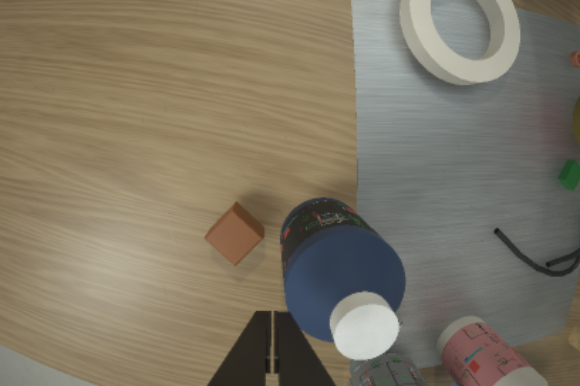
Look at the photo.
Determine if the bottle seen at [498, 382] is positioned left of the end effector. True or false?
False.
Alignment to the roll of tape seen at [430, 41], two components please: lateral and vertical. (Unit: inches)
Right: 4.9 in, up: 6.2 in.
How far forward must the end effector still travel before its fingertips draw even with the roll of tape? (Unit: inches)
About 4.7 in.
How far in the gripper's pointing direction does the block seen at [570, 175] lie beyond the fingertips? (Unit: inches)
About 5.2 in.
How far is the bottle seen at [341, 278] laterally from where the fingertips are? (Unit: inches)
Right: 1.3 in.
